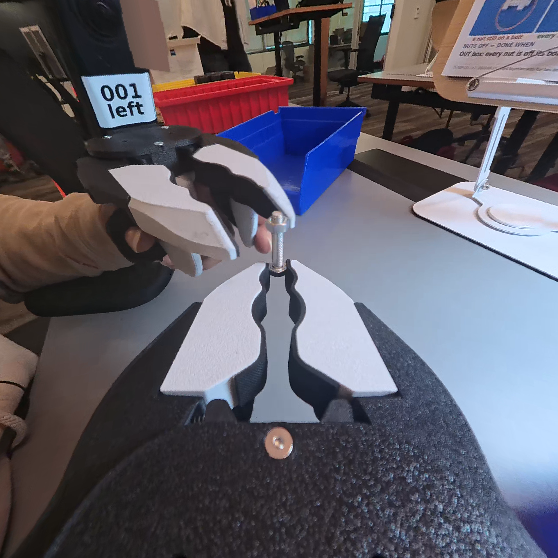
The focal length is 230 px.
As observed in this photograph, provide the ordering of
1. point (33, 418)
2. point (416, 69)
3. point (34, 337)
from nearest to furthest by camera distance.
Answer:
1. point (33, 418)
2. point (34, 337)
3. point (416, 69)

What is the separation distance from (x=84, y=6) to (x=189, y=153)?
76mm

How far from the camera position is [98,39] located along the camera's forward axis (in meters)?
0.13

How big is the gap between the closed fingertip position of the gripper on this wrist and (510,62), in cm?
34.9

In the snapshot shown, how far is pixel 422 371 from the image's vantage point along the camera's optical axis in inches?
2.70

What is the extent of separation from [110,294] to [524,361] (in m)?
0.43

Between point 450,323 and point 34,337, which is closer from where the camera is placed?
point 450,323

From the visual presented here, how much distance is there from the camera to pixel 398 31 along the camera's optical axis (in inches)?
144.76

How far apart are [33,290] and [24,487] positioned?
233mm

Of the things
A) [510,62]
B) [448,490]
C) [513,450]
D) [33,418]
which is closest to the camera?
[448,490]

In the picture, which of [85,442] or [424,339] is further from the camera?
[424,339]

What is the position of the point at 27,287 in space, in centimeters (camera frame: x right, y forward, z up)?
(-32.0, 29.9, -1.1)

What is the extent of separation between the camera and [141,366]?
0.07 meters

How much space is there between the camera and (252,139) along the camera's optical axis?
51.4cm

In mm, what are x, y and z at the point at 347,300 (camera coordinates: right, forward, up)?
(28, 97, -9)

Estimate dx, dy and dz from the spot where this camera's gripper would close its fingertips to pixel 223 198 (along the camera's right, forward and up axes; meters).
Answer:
(-0.038, 0.018, 0.047)

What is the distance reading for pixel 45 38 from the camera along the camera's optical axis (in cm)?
186.4

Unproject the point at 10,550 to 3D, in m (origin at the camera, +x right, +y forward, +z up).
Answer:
(-0.173, 0.151, -0.176)

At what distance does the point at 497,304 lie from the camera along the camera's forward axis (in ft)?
0.81

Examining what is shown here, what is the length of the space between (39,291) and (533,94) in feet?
1.98

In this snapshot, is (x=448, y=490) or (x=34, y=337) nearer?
(x=448, y=490)

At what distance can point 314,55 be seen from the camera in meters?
2.71

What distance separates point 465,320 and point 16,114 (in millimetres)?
1325

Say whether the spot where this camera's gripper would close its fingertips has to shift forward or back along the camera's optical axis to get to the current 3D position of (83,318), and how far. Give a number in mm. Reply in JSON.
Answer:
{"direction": "forward", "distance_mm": 142}

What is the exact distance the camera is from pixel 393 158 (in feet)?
1.78

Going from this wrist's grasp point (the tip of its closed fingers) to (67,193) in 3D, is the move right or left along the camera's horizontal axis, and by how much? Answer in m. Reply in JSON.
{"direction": "left", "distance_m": 0.762}

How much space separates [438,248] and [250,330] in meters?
0.33
